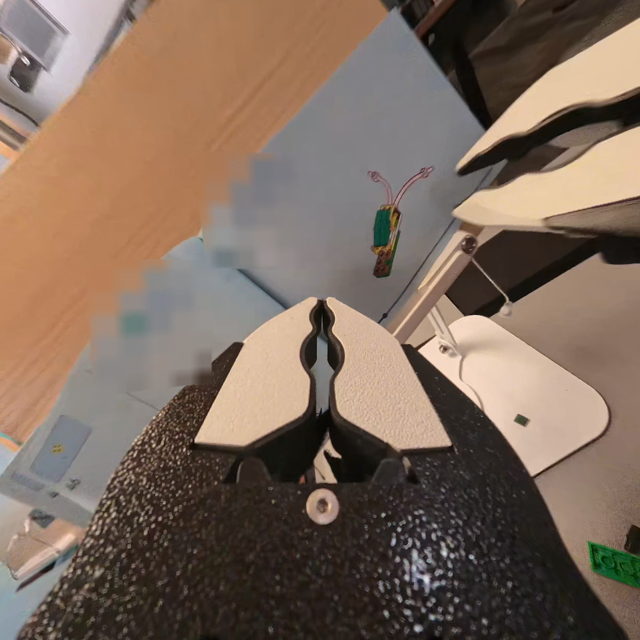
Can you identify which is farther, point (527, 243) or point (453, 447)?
point (527, 243)

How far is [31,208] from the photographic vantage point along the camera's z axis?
0.141 metres

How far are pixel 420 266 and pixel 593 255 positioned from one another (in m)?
0.247

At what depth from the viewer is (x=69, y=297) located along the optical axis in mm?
150

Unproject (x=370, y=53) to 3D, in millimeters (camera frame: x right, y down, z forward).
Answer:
(31, -162, 164)

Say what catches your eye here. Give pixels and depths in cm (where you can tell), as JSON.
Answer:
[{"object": "green plate", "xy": [613, 564], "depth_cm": 16.8}, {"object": "white stand", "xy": [519, 381], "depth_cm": 25.9}, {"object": "curled page", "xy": [225, 277], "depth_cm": 15.3}, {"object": "clear plastic bag", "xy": [34, 550]}, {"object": "light blue instruction booklet", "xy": [346, 138], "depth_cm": 16.0}]

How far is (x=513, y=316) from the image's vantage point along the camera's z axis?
302 mm

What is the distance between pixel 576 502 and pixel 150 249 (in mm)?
337

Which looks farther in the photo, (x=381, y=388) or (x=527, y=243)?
(x=527, y=243)

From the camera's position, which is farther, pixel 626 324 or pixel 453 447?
pixel 626 324

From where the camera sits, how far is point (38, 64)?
8.024 ft

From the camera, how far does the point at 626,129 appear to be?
101mm

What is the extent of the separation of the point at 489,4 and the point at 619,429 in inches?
170.34

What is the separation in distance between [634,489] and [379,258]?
0.767 feet

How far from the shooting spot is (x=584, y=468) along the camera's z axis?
0.664ft

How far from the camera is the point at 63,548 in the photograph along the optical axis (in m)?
0.468

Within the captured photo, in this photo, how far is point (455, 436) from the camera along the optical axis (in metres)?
0.066

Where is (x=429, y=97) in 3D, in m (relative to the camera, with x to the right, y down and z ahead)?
(0.072, -0.146, 0.176)
